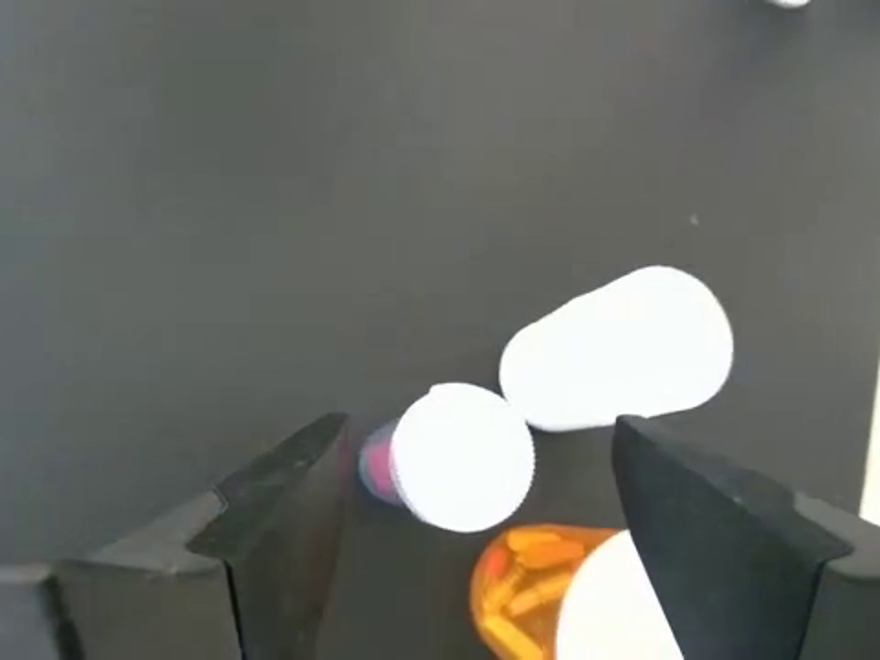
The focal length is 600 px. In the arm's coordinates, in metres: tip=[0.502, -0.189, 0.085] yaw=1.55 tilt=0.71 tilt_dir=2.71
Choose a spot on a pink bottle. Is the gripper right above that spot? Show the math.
Pink bottle: at (459, 455)
Where the gripper would land: (481, 439)
Gap right in the image ≈ -0.004 m
Gap up in the image ≈ -0.002 m
Image right, in the arm's axes = (cos(yaw), sin(yaw)) = (cos(1.55), sin(1.55)) = (0.021, 1.000)
Image up, in the arm's axes = (-sin(yaw), cos(yaw)) = (-1.000, 0.021)
Move = gap right × image right + gap up × image up = -0.004 × (0.021, 1.000) + (-0.002) × (-1.000, 0.021) = (0.002, -0.004) m
Target = tip + move = (0.502, -0.189) + (0.002, -0.004) = (0.504, -0.193) m
Distance to move = √(0.002² + (-0.004)²) = 0.004 m
Lined up (within 0.02 m)? 0.004 < 0.02, so yes
